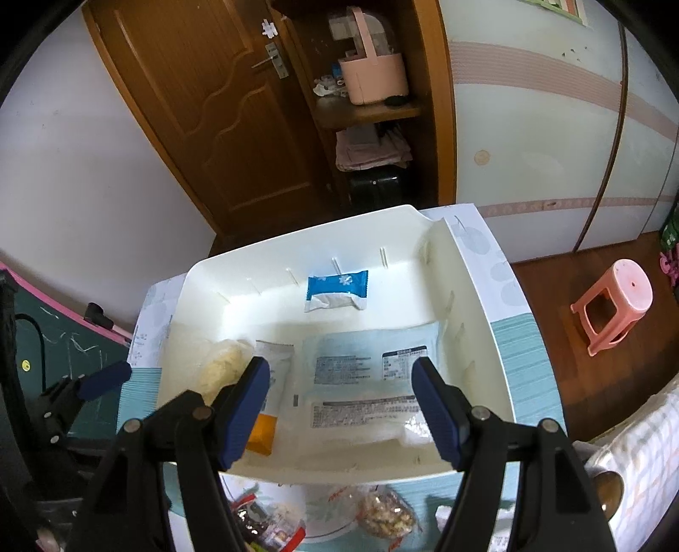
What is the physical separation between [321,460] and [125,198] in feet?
4.224

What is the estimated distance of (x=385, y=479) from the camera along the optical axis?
132mm

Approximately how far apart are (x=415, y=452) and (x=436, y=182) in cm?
67.3

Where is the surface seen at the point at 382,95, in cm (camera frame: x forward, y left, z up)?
(57.0, -11.8, 55.3)

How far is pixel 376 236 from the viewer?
0.283 metres

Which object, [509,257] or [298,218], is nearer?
[509,257]

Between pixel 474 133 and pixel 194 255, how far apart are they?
1457mm

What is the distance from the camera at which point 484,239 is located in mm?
309

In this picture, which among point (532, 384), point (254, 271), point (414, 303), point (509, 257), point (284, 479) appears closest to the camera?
point (284, 479)

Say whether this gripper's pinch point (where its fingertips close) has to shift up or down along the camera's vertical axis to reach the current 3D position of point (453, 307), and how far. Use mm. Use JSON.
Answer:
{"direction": "up", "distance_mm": 22}

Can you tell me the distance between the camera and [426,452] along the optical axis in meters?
0.193

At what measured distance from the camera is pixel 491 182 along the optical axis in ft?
2.120

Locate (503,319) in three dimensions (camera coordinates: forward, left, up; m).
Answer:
(0.246, -0.181, -0.030)

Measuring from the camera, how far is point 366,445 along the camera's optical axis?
0.668ft

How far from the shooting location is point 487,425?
65 mm

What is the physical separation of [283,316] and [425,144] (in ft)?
2.087

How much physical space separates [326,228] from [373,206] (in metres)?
0.785

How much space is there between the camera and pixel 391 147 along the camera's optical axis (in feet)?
2.778

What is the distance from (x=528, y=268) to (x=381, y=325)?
41.28 inches

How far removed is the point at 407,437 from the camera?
0.183 meters

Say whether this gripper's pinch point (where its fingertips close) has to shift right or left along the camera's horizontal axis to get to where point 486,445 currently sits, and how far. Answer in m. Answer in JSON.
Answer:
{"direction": "right", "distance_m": 0.042}

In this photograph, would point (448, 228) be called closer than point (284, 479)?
No

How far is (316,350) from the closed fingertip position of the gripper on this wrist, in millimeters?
136

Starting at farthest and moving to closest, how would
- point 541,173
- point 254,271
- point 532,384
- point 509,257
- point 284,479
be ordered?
point 509,257 > point 541,173 > point 254,271 > point 532,384 > point 284,479

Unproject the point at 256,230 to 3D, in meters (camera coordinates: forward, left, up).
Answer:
(1.541, 0.524, 0.387)

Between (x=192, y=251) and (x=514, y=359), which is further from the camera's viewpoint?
(x=192, y=251)

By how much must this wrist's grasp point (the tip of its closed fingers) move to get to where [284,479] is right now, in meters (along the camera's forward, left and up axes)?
(0.019, 0.041, -0.097)
